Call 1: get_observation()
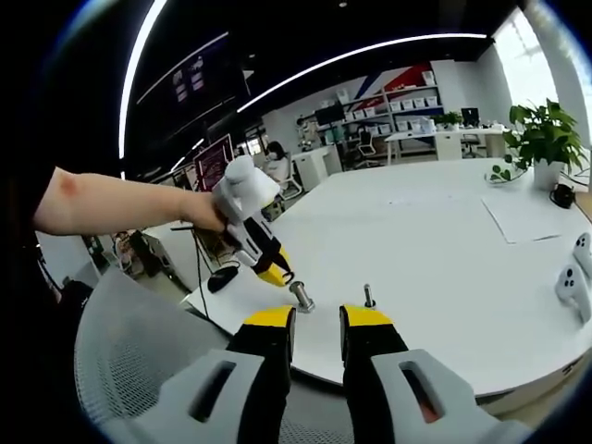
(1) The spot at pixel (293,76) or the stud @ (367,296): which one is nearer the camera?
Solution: The stud @ (367,296)
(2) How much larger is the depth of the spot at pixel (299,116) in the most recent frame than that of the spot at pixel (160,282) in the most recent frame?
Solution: 3.04 metres
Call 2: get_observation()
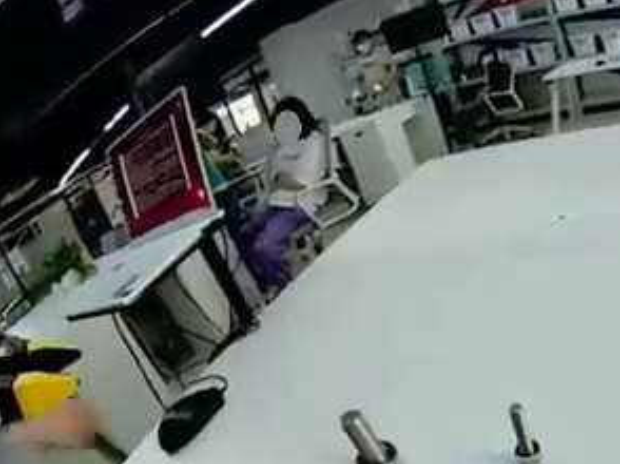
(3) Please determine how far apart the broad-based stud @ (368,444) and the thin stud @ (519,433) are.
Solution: 0.12 metres
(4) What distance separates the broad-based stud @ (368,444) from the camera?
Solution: 0.32 metres
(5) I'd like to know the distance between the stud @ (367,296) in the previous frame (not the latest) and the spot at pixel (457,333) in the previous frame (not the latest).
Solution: 0.17 metres
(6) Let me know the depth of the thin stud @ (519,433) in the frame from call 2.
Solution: 0.26 metres
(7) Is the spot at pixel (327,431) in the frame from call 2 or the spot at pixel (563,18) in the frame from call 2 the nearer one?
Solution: The spot at pixel (327,431) in the frame from call 2
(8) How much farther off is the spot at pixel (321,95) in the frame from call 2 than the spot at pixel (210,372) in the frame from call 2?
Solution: 5.28 metres
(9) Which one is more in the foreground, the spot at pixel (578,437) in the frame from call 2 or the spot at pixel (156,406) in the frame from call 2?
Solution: The spot at pixel (578,437) in the frame from call 2
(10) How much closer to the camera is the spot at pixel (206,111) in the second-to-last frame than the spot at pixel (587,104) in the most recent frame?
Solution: 3.60 metres
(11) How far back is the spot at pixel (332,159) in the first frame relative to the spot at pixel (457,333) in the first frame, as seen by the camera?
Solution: 3.87 metres
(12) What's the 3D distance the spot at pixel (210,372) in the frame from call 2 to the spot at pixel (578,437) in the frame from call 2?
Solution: 0.54 metres
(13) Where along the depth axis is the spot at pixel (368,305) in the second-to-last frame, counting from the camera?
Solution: 0.30 metres
